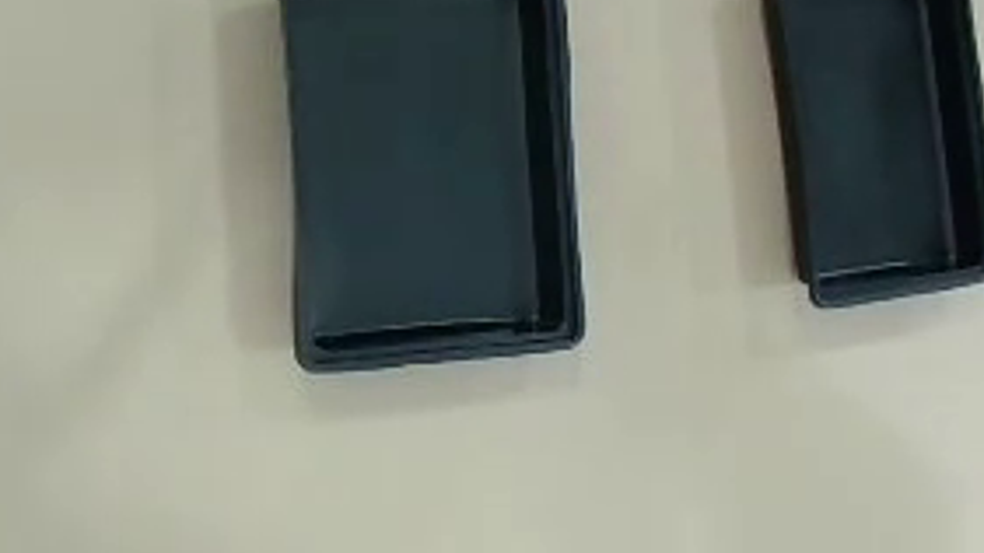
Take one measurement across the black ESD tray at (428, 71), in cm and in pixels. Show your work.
Actual size ≈ 12.9 cm
Edge pixels: (295, 159), (568, 144)
Size in the image = sqrt((568 - 295)^2 + (159 - 144)^2) = 273 px
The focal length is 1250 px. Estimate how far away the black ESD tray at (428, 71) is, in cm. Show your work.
Depth = focal length * actual size / size in the image = 1250 * 12.9 / 273 = 59.1 cm
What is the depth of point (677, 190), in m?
0.636
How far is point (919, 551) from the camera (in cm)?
70.5
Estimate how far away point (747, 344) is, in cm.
65.6
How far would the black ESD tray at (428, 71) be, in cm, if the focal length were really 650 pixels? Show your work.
Depth = focal length * actual size / size in the image = 650 * 12.9 / 273 = 30.7 cm
